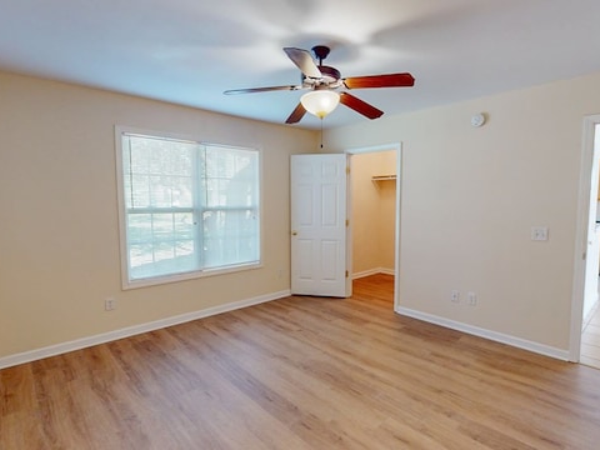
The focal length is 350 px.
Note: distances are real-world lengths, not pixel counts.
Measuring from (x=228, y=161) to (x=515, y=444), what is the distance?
12.4 feet

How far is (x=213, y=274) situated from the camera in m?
4.24

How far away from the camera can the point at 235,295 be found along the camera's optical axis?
447cm

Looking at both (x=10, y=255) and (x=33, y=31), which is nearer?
(x=33, y=31)

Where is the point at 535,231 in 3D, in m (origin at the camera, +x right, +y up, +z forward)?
(2.11, -0.06, 2.96)

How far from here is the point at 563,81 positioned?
2713mm

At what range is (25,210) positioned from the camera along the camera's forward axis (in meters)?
3.10

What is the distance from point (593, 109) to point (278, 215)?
3.52 meters

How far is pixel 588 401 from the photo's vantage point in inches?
87.2

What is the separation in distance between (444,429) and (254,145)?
11.9ft

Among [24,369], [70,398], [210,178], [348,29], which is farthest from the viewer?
[210,178]

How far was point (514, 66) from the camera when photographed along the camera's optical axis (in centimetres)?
249

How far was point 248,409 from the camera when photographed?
7.73 feet

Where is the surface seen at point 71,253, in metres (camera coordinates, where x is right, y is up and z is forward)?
(-2.01, -0.25, 3.33)

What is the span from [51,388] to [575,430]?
350 centimetres

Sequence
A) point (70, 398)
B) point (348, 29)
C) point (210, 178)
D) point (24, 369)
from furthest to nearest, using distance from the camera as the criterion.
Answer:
1. point (210, 178)
2. point (24, 369)
3. point (70, 398)
4. point (348, 29)

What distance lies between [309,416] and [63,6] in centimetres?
269

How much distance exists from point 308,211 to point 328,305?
4.23 feet

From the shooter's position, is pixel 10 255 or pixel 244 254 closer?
pixel 10 255

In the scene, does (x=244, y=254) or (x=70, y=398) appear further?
(x=244, y=254)

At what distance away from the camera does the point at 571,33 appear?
1.94 meters

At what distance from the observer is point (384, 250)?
639 cm

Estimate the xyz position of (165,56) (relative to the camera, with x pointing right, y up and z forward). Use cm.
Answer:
(-92, 117, 256)
